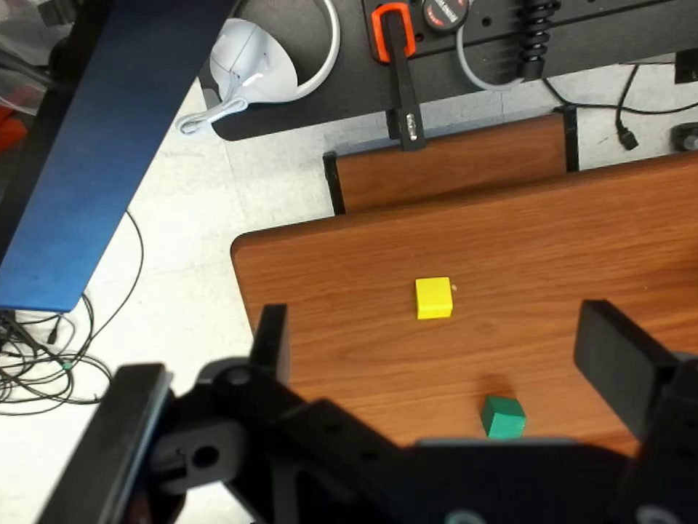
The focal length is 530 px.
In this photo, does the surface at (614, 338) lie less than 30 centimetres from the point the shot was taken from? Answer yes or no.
yes
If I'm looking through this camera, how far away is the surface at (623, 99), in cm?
117.4 centimetres
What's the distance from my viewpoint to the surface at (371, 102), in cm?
45.1 centimetres
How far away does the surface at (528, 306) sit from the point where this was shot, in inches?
19.5 inches
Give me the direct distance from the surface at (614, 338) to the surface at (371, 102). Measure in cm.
35.2 centimetres
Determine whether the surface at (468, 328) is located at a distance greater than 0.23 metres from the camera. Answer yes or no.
yes
